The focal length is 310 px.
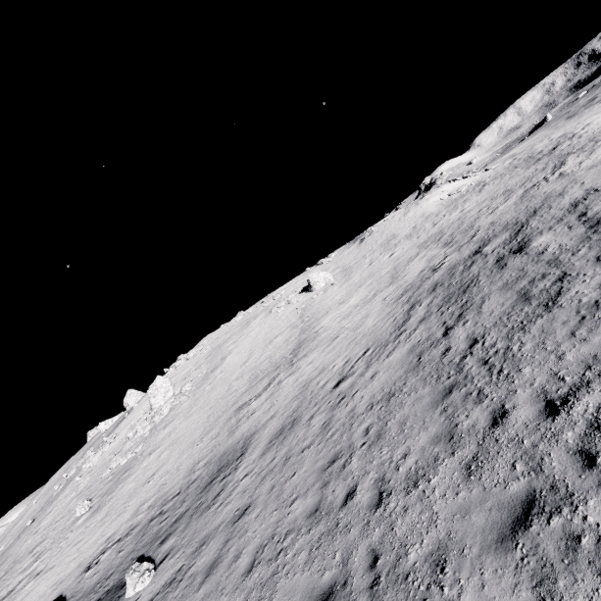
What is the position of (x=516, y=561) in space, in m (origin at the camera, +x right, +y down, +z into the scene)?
(3.06, 3.72, 4.51)

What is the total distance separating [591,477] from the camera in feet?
15.6

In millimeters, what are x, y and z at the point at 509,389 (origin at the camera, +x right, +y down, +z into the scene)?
(4901, 2107, 7447)

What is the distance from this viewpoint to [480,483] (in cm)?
589

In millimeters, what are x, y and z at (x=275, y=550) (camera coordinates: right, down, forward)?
(-656, 6551, 8207)

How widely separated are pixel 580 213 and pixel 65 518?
138 ft

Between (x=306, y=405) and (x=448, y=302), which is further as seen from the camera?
(x=306, y=405)

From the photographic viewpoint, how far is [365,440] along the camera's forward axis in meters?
9.72

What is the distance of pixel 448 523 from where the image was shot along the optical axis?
18.6 ft

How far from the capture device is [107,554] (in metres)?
16.4

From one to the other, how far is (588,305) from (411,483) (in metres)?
6.36

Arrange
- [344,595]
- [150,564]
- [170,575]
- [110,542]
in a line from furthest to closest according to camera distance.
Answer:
1. [110,542]
2. [150,564]
3. [170,575]
4. [344,595]

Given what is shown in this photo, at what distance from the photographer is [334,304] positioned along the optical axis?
31421 mm

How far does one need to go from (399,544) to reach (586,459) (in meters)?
3.52

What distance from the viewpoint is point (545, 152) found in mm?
31207

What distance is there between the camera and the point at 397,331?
1594 cm

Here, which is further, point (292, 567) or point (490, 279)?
point (490, 279)

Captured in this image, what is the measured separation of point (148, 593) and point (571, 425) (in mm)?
13701

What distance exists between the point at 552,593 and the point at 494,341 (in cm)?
663

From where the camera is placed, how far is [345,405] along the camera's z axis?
12.8 meters

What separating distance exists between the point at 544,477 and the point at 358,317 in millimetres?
18308

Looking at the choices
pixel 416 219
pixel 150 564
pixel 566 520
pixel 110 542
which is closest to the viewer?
pixel 566 520

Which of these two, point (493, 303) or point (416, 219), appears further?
point (416, 219)
